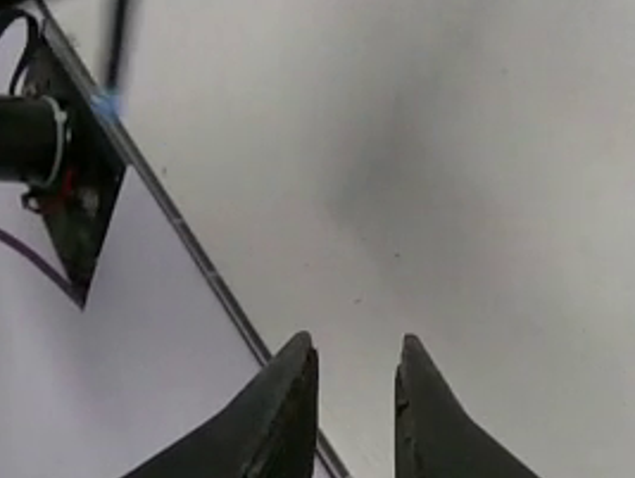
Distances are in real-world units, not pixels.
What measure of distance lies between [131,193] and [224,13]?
5.75 inches

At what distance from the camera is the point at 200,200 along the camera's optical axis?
551 mm

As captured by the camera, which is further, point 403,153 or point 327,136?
point 327,136

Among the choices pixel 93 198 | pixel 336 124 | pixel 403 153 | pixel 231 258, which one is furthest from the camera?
pixel 93 198

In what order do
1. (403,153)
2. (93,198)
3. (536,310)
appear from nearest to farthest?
(536,310), (403,153), (93,198)

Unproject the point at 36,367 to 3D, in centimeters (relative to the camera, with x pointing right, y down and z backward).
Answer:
(-22.0, 10.1, -75.2)

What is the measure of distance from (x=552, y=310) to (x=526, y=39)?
0.342 ft

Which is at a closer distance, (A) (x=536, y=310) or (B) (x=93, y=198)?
(A) (x=536, y=310)

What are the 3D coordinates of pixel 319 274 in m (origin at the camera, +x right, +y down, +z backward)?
(0.002, 0.017, -0.456)

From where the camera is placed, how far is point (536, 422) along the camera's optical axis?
344 millimetres

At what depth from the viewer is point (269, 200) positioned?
493mm

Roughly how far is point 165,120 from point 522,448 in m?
0.332

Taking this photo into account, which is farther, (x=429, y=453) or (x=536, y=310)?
(x=536, y=310)

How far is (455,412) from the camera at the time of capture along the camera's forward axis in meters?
0.109

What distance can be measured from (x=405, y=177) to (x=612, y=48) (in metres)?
0.115

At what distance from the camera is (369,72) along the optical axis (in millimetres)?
429

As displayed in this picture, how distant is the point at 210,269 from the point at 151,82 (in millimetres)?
143

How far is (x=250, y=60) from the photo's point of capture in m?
0.511

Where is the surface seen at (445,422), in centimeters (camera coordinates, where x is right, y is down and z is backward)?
(1.5, 2.1, -10.5)

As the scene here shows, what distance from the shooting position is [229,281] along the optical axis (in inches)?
20.64

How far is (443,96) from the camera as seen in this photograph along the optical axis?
0.389 metres

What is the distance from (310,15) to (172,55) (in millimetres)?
146

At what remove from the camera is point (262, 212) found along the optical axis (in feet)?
1.637
